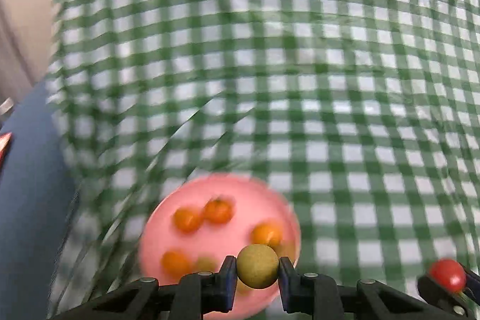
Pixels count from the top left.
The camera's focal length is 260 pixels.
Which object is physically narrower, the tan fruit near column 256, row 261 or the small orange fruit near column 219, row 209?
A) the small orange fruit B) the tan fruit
B) the tan fruit
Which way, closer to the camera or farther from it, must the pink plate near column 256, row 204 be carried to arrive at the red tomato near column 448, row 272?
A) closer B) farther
A) closer
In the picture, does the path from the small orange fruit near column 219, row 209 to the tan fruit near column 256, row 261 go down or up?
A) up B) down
B) down
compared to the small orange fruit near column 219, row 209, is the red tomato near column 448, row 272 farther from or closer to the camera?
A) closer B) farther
A) closer
